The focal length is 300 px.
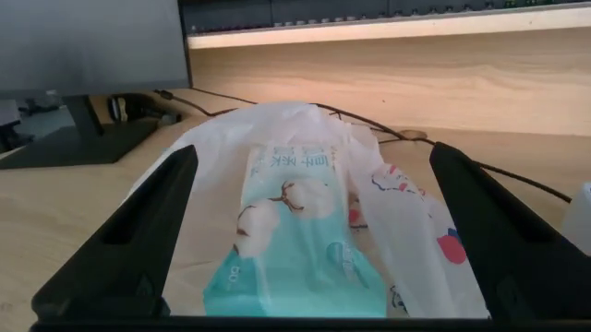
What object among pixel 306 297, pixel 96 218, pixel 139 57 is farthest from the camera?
pixel 139 57

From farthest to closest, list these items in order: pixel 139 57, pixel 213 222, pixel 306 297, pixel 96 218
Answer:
pixel 139 57 > pixel 96 218 > pixel 213 222 > pixel 306 297

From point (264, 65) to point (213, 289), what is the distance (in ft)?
1.54

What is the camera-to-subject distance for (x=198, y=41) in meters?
0.51

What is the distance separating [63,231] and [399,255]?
1.231ft

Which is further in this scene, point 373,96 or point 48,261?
point 373,96

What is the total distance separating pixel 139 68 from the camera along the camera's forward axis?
20.18 inches

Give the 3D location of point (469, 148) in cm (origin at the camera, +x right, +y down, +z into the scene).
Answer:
(26.7, -2.6, 45.7)

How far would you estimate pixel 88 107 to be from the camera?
22.83 inches

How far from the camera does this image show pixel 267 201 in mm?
222

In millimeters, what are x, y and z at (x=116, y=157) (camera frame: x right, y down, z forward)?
(-305, -14, 522)

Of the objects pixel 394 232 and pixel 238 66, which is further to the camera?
pixel 238 66

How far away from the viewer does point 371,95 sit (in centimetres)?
52.7

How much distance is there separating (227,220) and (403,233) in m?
0.16

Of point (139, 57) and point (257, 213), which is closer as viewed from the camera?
point (257, 213)

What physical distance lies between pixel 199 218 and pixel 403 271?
0.591 feet

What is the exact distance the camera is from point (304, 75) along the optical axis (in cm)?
55.4

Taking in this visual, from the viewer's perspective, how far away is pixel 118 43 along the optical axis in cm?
50.9

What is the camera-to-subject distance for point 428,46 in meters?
0.46

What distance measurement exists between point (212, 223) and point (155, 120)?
48.9cm

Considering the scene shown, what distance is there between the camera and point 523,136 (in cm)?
46.7

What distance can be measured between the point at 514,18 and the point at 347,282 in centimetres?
33.0

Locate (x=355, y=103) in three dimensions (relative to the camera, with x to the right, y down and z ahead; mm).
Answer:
(112, -111, 544)
